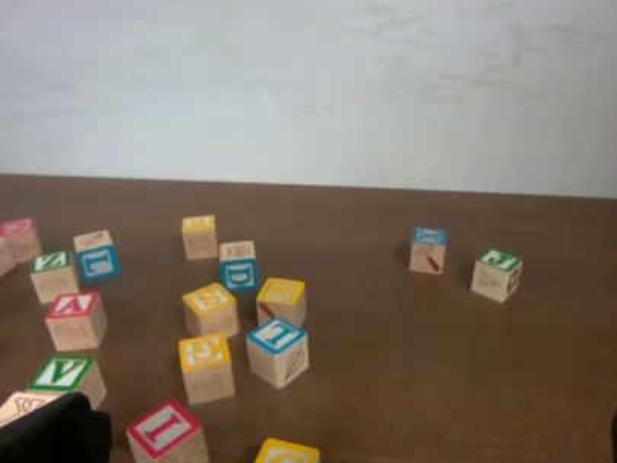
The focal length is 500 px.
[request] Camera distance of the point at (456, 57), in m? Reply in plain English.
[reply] Measured from the camera, the point at (456, 57) is 0.536 m away.
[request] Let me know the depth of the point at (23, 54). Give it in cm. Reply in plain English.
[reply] The camera is separated from the point at (23, 54) by 60.5 cm.
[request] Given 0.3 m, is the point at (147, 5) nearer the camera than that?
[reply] No.
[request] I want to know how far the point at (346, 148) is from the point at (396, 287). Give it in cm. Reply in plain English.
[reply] The distance of the point at (346, 148) from the point at (396, 287) is about 23.2 cm.
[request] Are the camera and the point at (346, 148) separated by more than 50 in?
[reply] No.
